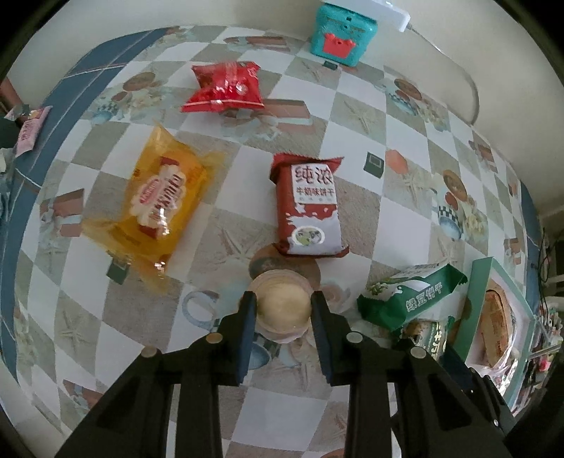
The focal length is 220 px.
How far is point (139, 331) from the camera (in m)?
0.129
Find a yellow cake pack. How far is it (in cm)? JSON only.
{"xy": [155, 201], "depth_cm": 10.9}
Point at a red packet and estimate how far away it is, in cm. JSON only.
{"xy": [224, 86], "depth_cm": 14.1}
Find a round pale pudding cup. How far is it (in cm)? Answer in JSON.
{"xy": [283, 305], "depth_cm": 10.9}
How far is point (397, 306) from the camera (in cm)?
12.0
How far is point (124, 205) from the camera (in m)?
0.109
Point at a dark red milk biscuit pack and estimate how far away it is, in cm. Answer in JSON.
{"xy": [307, 204], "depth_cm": 14.1}
